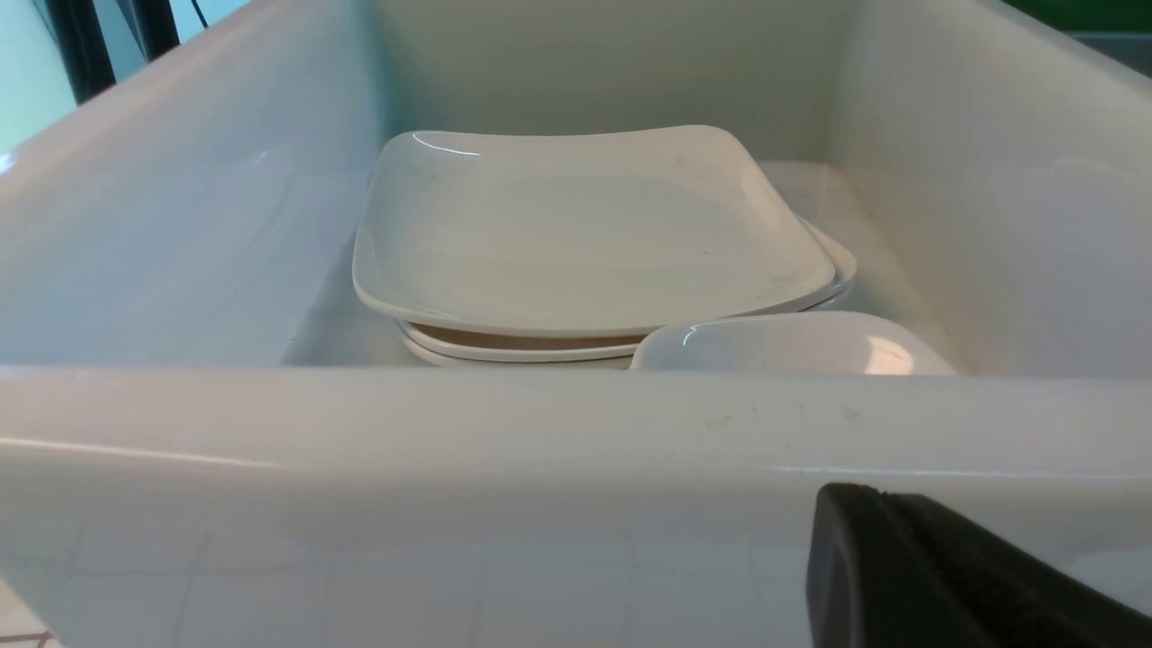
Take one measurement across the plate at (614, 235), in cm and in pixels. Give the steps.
Actual size ≈ 23.7 cm
Edges: (356, 237), (805, 228)
Apparent size = √((805 − 356)² + (237 − 228)²) = 449 px
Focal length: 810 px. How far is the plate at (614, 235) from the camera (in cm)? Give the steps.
Distance = focal length × actual size / apparent size = 810 × 23.7 / 449 = 42.8 cm
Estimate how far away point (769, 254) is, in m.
0.421
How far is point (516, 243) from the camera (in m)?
0.448
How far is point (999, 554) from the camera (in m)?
0.084
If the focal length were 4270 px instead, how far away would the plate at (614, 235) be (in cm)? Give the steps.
Distance = focal length × actual size / apparent size = 4270 × 23.7 / 449 = 225.4 cm
